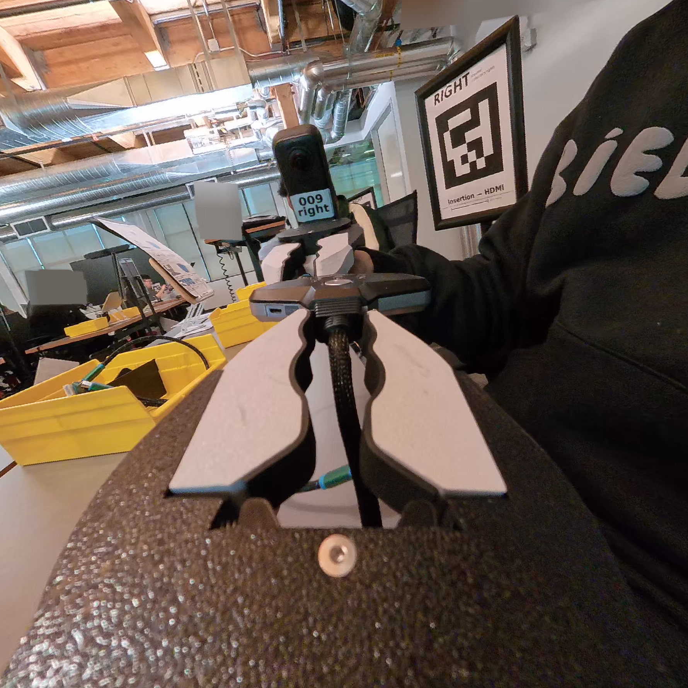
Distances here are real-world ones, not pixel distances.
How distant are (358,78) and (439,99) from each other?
333.6 cm

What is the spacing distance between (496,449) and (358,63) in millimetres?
4008

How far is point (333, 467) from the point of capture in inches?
12.12

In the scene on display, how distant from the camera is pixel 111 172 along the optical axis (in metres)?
4.911

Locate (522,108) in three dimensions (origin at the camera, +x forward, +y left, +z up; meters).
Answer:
(0.554, -0.316, 0.419)

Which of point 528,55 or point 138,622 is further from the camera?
point 528,55

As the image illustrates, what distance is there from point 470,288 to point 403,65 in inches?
155.81

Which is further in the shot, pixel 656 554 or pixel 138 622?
pixel 656 554

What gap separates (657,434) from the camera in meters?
0.195

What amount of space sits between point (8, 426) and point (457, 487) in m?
0.635

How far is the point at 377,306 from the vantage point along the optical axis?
15.3cm

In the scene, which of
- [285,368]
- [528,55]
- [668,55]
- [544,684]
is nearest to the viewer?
[544,684]

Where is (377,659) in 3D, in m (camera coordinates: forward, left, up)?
(0.040, -0.004, -0.040)

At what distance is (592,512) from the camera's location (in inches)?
8.92

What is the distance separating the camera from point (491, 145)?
24.42 inches

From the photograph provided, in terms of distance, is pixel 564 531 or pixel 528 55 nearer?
pixel 564 531

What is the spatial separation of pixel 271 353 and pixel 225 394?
21 mm

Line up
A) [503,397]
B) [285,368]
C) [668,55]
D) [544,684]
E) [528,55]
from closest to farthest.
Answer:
1. [544,684]
2. [285,368]
3. [668,55]
4. [503,397]
5. [528,55]

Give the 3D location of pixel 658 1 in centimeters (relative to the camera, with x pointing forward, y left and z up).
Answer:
(168.8, -169.2, 184.5)

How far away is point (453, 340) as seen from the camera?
37.8cm

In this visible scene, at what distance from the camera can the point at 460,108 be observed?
639 millimetres

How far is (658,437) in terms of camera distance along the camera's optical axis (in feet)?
0.640

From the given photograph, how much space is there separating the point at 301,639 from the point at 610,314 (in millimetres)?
290
